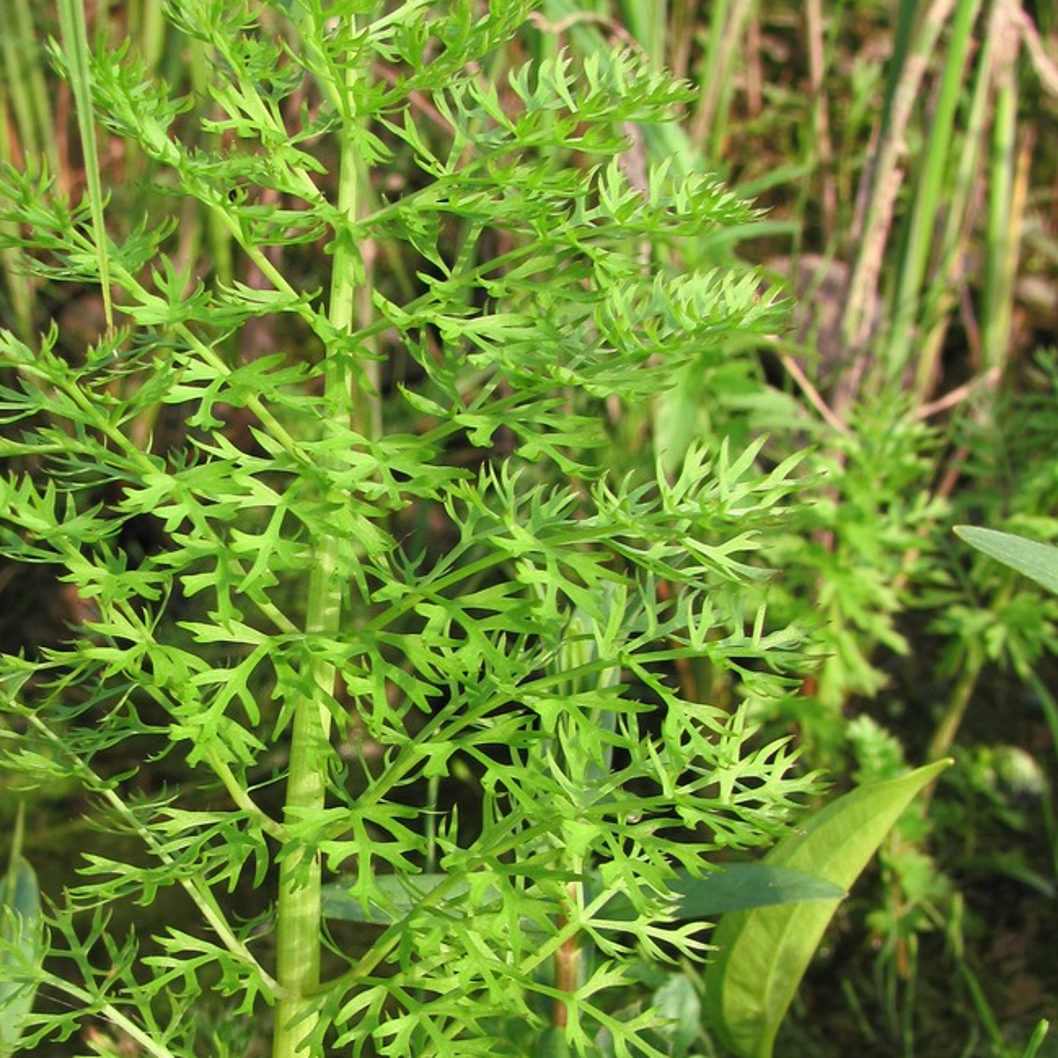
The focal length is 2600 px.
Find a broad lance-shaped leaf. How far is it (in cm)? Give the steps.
Position in the image: (796, 928)
Edge pixels: (718, 1029), (941, 760)
Apparent span = sqrt((941 - 718)^2 + (1029 - 760)^2) = 349 px
Physical span ≈ 6.6 cm
Distance from the camera = focal length * physical span / apparent span = 2600 * 6.6 / 349 = 49.2 cm
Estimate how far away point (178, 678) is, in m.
0.410
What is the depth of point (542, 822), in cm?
40.6
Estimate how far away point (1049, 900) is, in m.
0.673
